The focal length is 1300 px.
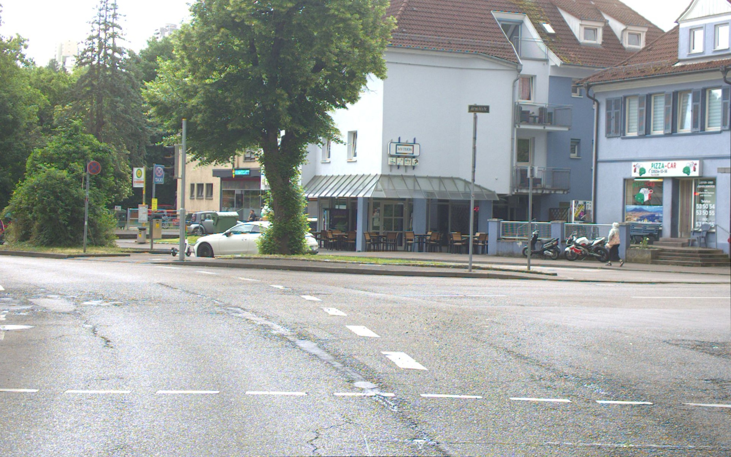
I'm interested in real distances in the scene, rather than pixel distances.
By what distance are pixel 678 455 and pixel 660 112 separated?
4503 cm

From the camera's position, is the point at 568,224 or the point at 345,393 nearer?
the point at 345,393

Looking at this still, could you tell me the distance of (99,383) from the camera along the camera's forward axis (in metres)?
11.1

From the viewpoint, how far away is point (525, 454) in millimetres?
8234

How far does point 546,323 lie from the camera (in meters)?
18.3

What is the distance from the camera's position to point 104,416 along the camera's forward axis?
931 cm

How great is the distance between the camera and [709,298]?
26870 millimetres

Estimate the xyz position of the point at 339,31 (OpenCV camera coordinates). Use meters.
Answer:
(-0.63, -5.03, 34.23)

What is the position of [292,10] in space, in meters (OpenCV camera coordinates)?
(-1.78, -5.38, 33.19)

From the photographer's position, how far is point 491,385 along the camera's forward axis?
11399 millimetres

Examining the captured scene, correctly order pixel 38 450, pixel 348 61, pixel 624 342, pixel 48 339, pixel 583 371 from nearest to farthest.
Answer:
pixel 38 450
pixel 583 371
pixel 48 339
pixel 624 342
pixel 348 61

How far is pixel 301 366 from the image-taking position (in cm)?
1248

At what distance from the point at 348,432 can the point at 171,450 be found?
1.33 m

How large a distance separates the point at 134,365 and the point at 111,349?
126 cm

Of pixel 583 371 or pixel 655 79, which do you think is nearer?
pixel 583 371

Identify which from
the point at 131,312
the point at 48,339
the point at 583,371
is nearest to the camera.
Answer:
the point at 583,371

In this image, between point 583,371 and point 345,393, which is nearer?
point 345,393

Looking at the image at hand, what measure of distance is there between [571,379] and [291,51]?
2619 centimetres

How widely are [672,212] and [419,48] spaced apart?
13.0m

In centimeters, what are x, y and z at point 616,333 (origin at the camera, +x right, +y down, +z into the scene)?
(338, 145, 1739)

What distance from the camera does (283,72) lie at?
36.8 meters

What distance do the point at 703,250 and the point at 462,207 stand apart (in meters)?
14.9

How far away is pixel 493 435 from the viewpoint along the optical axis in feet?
29.0
